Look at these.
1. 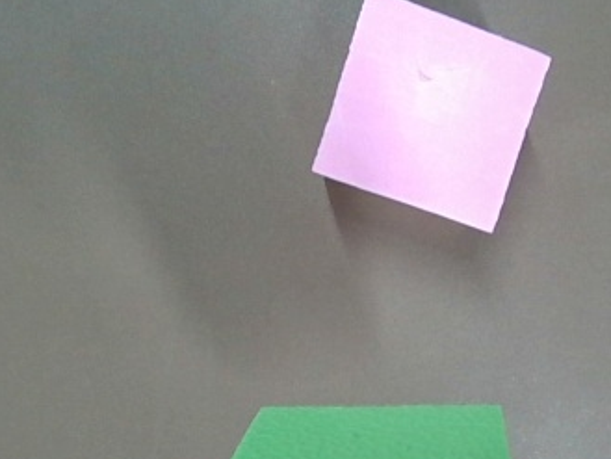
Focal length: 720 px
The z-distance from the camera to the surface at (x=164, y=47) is 300 millimetres.
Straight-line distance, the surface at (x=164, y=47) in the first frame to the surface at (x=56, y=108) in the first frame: 49 millimetres.
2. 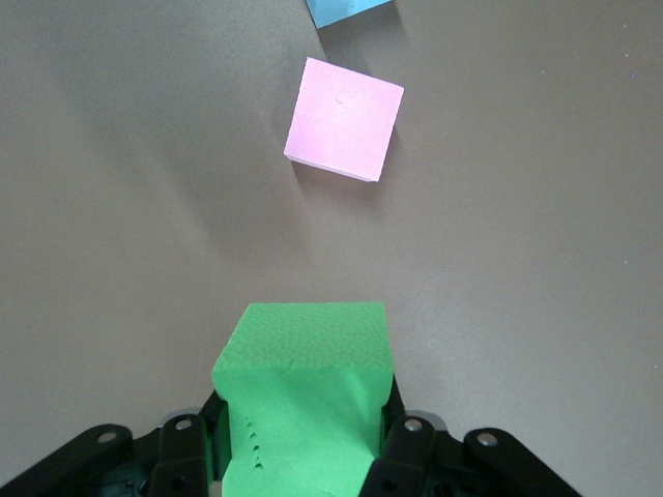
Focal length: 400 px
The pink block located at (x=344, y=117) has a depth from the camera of 248 millimetres.
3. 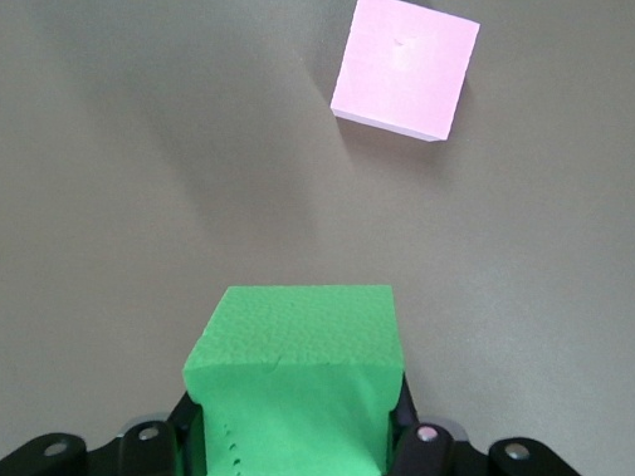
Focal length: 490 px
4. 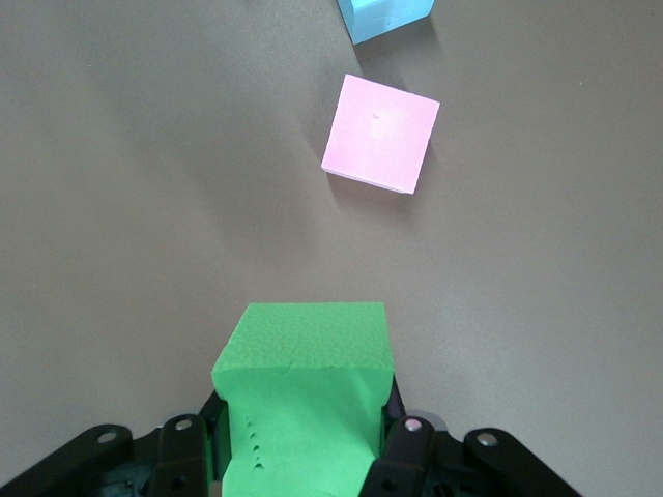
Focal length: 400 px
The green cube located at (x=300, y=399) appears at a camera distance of 126 millimetres.
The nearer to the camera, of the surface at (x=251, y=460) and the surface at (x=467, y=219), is the surface at (x=251, y=460).
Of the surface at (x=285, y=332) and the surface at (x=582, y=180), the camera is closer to the surface at (x=285, y=332).
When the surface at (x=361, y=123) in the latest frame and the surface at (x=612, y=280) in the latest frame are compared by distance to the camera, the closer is the surface at (x=361, y=123) in the latest frame.
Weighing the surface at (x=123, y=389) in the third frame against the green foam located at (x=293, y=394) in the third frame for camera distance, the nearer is the green foam located at (x=293, y=394) in the third frame.
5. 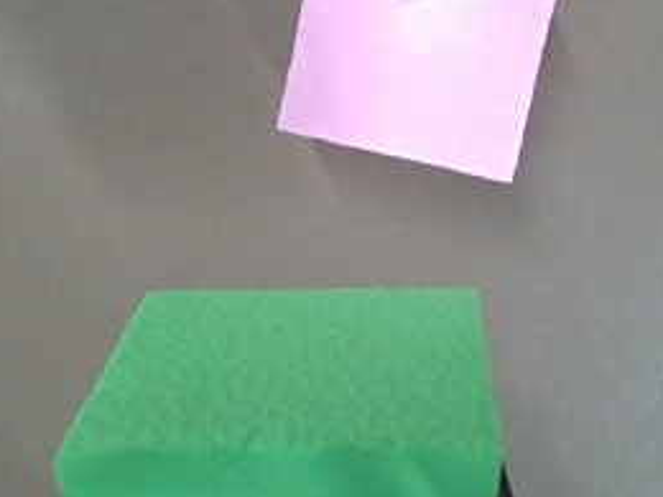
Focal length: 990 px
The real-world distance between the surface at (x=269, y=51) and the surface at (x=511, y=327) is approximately 119 millimetres.
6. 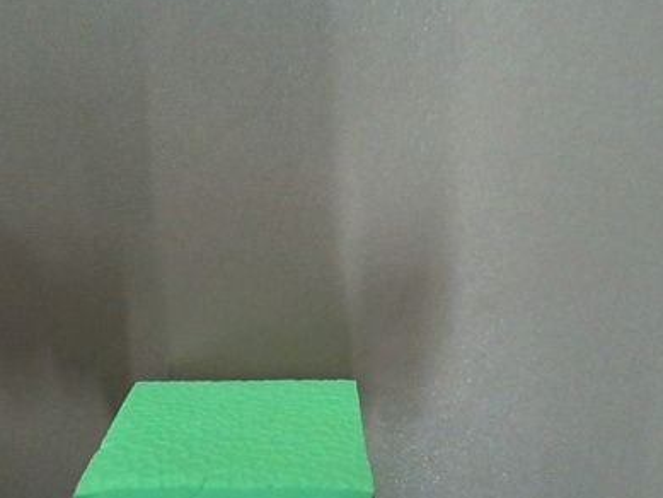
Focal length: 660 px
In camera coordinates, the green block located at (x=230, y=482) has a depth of 122 millimetres.
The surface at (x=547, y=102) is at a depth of 174 millimetres.
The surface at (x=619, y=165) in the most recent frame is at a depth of 176 millimetres.
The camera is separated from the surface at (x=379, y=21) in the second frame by 295 millimetres.
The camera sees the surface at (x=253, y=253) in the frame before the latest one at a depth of 325 millimetres.
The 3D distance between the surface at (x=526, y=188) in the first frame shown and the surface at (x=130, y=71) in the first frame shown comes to 163 millimetres.
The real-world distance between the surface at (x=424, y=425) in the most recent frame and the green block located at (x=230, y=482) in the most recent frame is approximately 76 millimetres.
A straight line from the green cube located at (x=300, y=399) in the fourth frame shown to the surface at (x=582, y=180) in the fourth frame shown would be 294 millimetres long.
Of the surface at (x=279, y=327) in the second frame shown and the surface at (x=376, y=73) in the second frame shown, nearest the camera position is the surface at (x=279, y=327) in the second frame shown.
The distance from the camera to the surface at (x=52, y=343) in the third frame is 351 millimetres.
